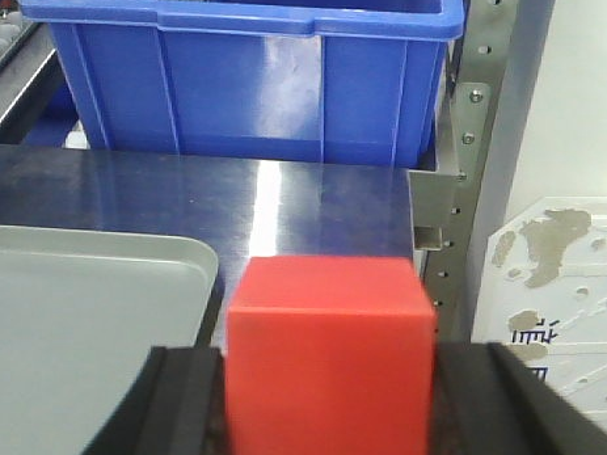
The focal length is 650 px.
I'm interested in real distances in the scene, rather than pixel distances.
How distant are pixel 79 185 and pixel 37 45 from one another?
0.286 meters

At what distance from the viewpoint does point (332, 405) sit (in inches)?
4.15

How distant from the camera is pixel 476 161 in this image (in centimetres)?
70.7

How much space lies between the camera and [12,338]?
1.297ft

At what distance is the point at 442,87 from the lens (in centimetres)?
66.7

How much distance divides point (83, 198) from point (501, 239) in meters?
0.527

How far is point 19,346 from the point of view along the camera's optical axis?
39.1 centimetres

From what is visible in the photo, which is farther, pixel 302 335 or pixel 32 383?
pixel 32 383

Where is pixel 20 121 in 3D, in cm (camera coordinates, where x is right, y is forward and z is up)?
(-27.8, 65.6, 10.5)

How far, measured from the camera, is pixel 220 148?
1.941ft

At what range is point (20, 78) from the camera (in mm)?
690

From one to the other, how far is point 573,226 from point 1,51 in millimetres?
727

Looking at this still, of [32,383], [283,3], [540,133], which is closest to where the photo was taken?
[32,383]

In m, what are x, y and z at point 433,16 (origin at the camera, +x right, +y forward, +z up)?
(0.098, 0.487, 0.160)

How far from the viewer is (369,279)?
11.9 cm

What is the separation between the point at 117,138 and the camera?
1.949ft

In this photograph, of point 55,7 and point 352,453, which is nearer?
point 352,453

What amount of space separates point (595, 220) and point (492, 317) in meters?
0.189

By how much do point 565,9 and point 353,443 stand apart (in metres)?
0.696

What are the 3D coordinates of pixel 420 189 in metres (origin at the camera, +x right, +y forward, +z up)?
(0.106, 0.584, 0.034)

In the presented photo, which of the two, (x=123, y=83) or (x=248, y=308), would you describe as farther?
(x=123, y=83)

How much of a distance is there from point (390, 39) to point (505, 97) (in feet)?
1.215

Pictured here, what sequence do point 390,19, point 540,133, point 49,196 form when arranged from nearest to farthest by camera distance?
1. point 390,19
2. point 49,196
3. point 540,133
